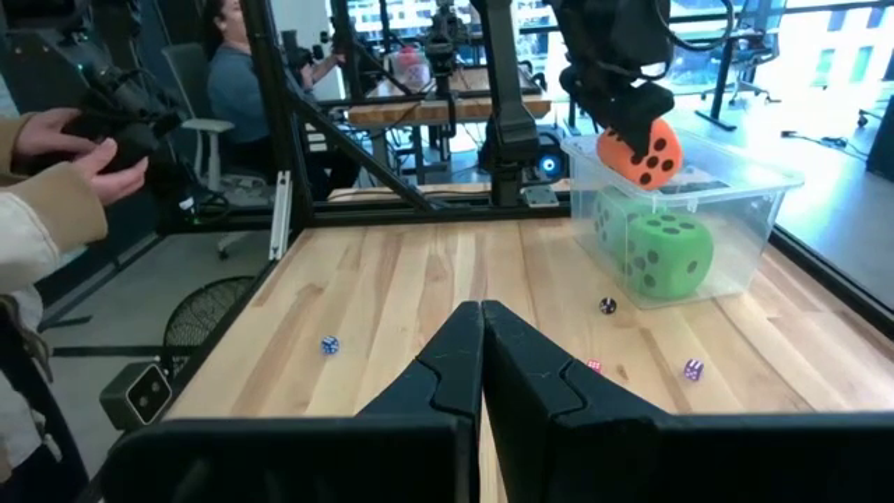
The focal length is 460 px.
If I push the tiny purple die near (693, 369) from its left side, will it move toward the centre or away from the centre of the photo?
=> away from the centre
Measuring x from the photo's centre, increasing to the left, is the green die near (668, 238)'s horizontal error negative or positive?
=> negative
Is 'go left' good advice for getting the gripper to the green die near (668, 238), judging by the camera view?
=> no
